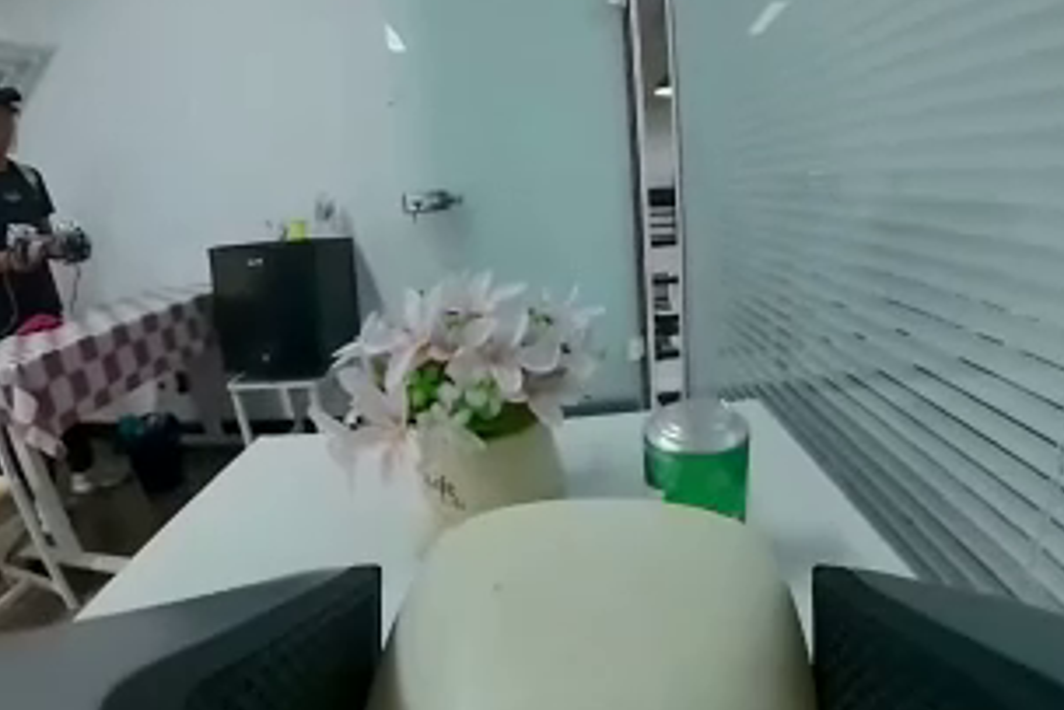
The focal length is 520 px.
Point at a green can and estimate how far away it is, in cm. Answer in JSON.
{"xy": [694, 442], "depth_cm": 29.8}
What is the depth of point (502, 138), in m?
1.966
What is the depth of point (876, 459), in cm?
46.6
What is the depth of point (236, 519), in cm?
40.5
